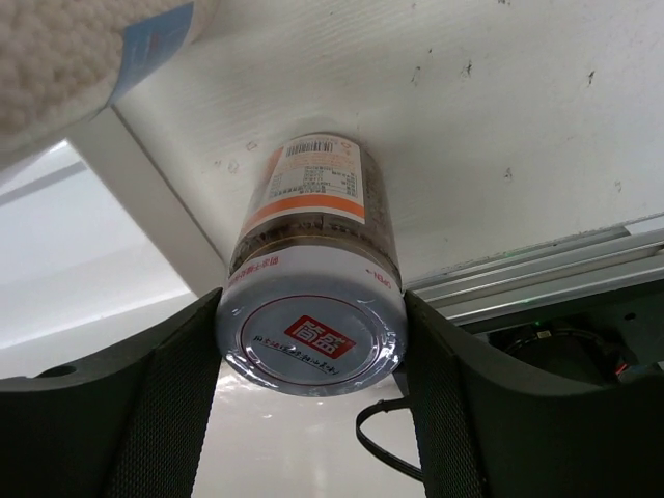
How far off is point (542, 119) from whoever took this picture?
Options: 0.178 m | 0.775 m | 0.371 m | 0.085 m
0.178 m
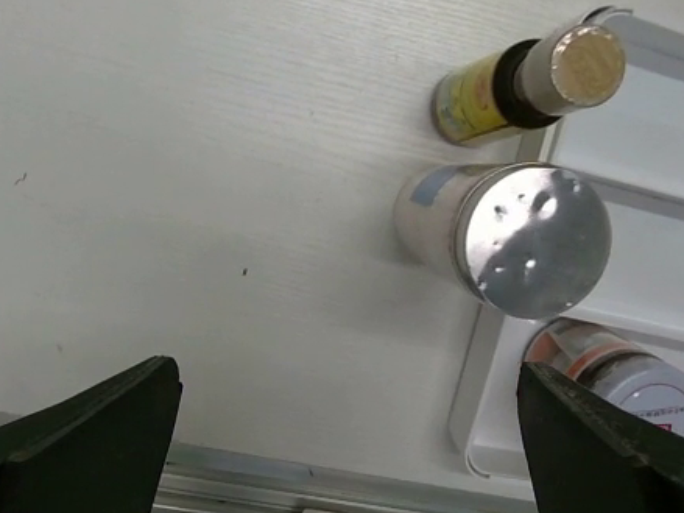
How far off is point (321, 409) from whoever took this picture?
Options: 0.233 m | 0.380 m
0.380 m
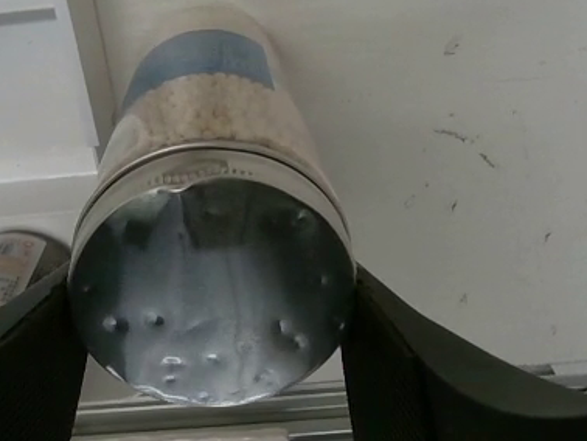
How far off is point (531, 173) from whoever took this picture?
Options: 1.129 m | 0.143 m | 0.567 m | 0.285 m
0.285 m
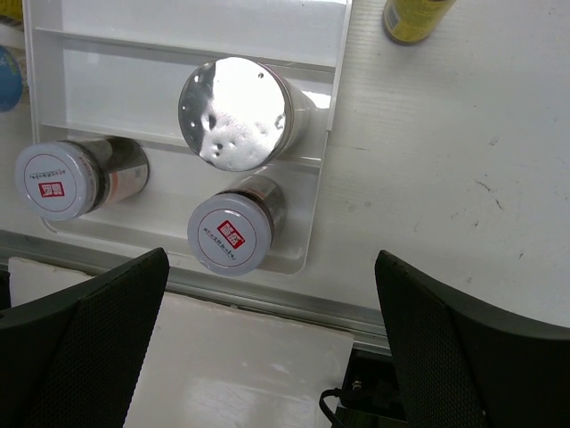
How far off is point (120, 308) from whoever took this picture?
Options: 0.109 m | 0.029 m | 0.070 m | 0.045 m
0.109 m
